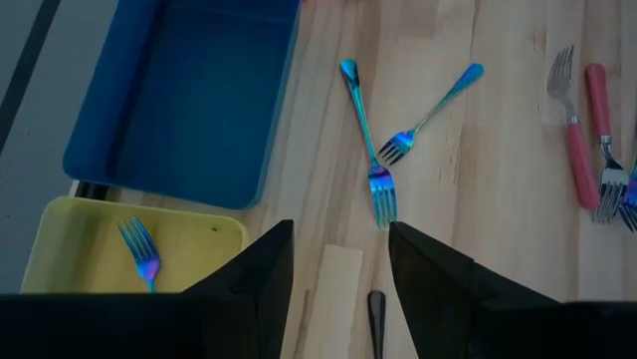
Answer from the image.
Were the blue fork located at (137, 239) dragged directly toward the gripper, would it drift left or right in this view? Answer in JSON. Answer: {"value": "right"}
Suppose a bug flipped the camera feed horizontally. Would the blue utensil located at (396, 148) then show up to the right or left of the blue fork located at (137, 239)? Answer in JSON. Answer: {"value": "left"}
